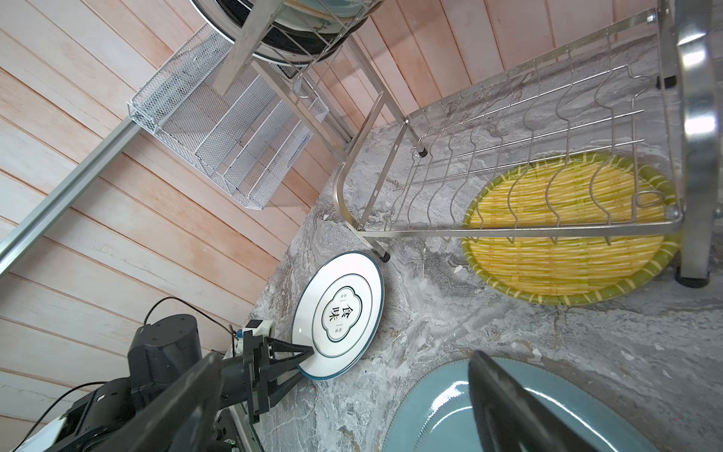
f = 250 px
Up or down, going by the wrist camera, to point the end effector at the grey-blue plate located at <430, 423>? Reply in plain English.
Answer: To point straight at the grey-blue plate located at <430, 423>, the robot's hand shifts in its camera picture down.
How far does the yellow woven-pattern plate located at <566, 250> sit to either side of the jaws? Reply in plain English.
Answer: Taken left-right from the claw, the yellow woven-pattern plate located at <566, 250> is located 22.7 centimetres right.
Is the grey-blue plate located at <430, 423> right of the gripper or left of it? Reply in plain English.
Answer: Compared with the jaws, the grey-blue plate located at <430, 423> is off to the right.
how far is the yellow woven-pattern plate located at <566, 250> in front of gripper along the direction its pointing
Reply in plain English.
Answer: Projected onto the approach axis, the distance from the fingertips to the yellow woven-pattern plate located at <566, 250> comes to 15.0 centimetres.
how much further does the gripper need to advance to be level with the grey-blue plate located at <430, 423>
Reply in plain English.
Answer: The along-axis distance from the fingertips to the grey-blue plate located at <430, 423> works out to 7.6 centimetres.
